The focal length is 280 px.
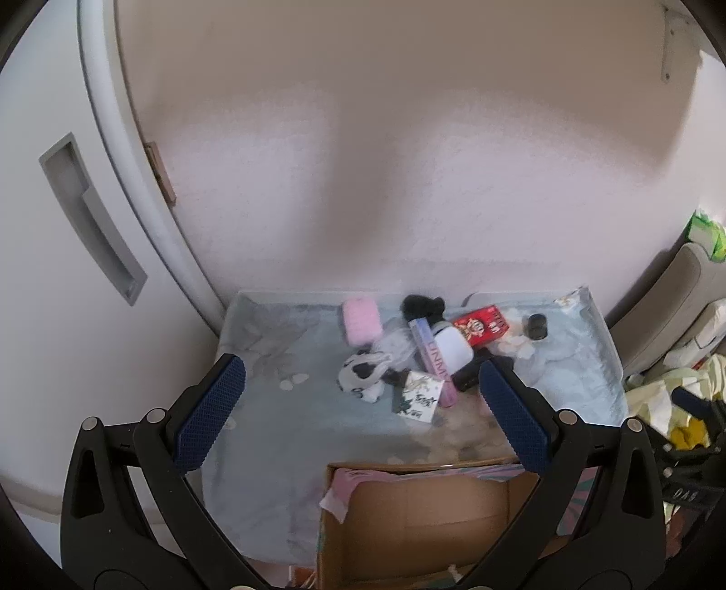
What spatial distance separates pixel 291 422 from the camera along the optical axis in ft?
1.17

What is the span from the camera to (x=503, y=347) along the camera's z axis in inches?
15.03

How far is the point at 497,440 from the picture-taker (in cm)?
31.4

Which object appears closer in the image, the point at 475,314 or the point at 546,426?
the point at 546,426

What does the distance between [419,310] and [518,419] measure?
0.34 m

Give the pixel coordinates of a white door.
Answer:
(67, 227)

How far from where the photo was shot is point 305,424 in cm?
35.5

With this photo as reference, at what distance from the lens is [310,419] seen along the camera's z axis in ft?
1.18

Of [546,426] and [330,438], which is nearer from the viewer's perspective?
[546,426]

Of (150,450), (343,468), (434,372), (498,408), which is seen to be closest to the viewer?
(150,450)

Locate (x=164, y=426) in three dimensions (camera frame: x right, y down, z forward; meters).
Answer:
(-0.057, 0.038, 0.060)

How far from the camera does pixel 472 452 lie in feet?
1.04

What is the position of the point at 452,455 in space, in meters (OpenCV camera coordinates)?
(0.128, 0.221, 0.326)

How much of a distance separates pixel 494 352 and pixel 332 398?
248 millimetres

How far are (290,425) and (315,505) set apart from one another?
121mm

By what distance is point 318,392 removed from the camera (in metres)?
0.38

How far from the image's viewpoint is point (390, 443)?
33.9 centimetres

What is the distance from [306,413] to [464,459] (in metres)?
0.23
